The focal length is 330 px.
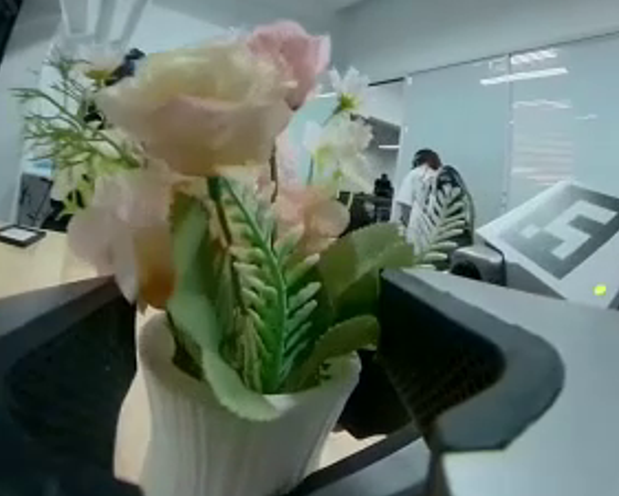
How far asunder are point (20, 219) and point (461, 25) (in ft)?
14.16

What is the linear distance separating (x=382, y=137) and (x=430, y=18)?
173.6 cm

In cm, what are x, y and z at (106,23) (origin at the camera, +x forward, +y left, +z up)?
(189.8, 163.2, 166.7)

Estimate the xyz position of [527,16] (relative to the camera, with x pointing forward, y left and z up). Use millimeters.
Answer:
(2205, -2047, 1838)

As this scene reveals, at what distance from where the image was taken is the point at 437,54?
2.99 meters

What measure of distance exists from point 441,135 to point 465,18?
48.57 inches

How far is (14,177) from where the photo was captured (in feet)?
4.93

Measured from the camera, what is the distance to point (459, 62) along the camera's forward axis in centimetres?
284.5

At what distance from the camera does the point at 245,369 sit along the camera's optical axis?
8.9 cm

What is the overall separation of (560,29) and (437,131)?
4.960 ft

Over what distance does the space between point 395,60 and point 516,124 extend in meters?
1.64

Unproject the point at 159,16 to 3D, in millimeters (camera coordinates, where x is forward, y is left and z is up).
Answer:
(2462, 1479, 2166)

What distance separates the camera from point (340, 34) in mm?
3892

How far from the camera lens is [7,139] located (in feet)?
4.59

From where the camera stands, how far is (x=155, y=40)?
252.6cm

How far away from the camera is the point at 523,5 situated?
7.205 feet

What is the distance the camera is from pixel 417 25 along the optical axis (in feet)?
10.14

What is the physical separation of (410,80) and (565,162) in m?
1.85
